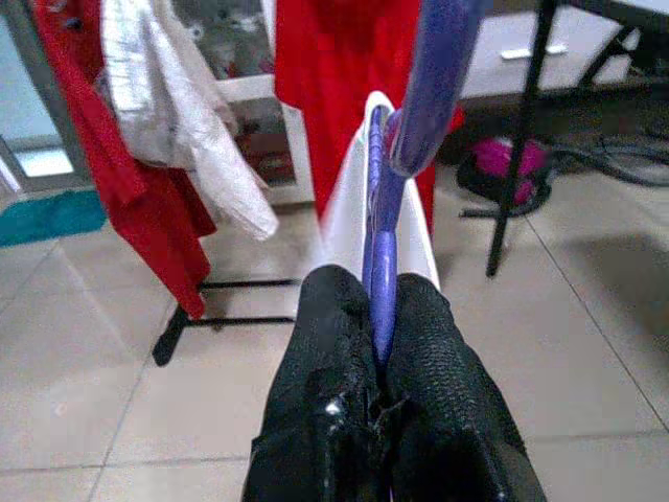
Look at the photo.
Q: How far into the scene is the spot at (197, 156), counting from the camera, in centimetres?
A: Around 68.2 centimeters
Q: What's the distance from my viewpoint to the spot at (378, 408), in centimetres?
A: Around 6.2 centimeters
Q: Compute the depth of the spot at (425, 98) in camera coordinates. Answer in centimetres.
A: Around 5.5 centimeters
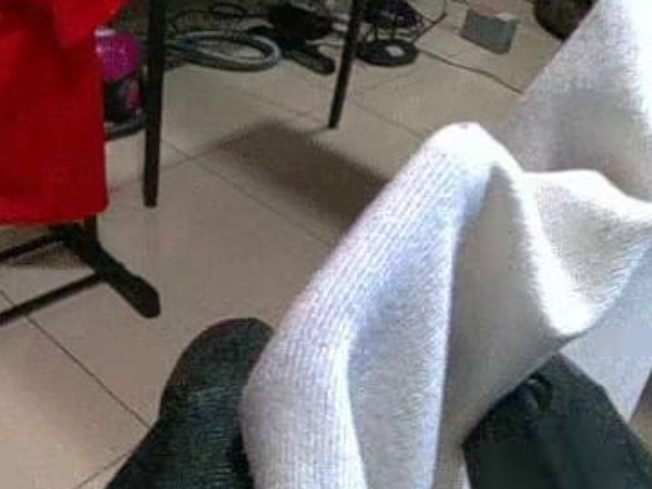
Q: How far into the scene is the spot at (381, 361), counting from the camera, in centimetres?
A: Around 6.7 centimeters
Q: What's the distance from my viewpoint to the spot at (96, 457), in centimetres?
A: Around 94.4 centimeters
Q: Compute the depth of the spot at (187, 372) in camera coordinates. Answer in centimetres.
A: Around 6.9 centimeters
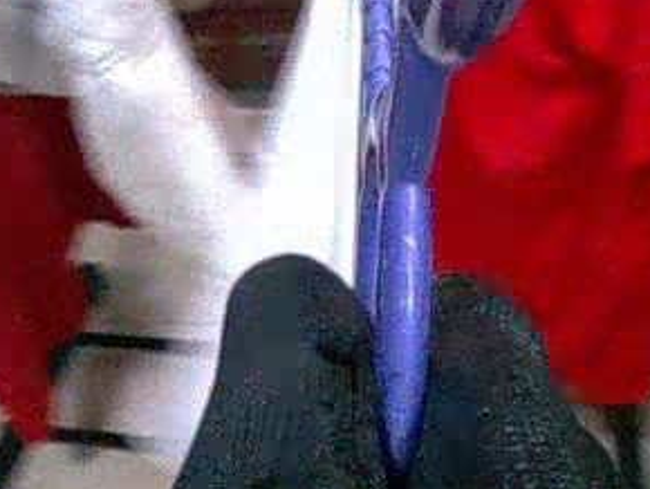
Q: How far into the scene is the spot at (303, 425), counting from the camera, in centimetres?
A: Around 6.5 centimeters
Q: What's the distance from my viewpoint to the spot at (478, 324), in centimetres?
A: Around 7.8 centimeters
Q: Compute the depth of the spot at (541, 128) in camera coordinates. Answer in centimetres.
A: Around 61.9 centimeters
